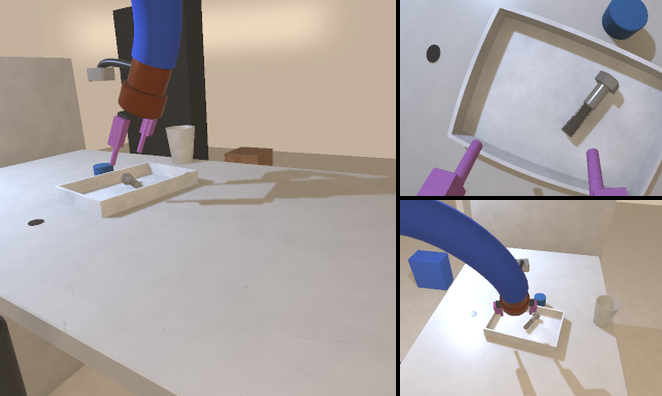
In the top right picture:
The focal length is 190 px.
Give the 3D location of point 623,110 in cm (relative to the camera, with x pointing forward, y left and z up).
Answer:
(20.6, -10.9, -1.6)

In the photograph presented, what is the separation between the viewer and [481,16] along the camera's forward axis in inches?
9.03

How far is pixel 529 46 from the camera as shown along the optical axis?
0.219m

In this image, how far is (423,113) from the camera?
24.8 centimetres

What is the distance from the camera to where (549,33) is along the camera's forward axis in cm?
21.5

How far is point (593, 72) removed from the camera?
0.686 ft

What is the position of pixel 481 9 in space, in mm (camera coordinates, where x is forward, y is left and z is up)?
(229, 70, 115)

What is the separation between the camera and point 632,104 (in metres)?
0.204

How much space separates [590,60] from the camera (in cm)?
20.9

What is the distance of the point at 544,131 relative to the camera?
0.220 m

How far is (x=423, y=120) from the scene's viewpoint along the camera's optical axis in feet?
0.814
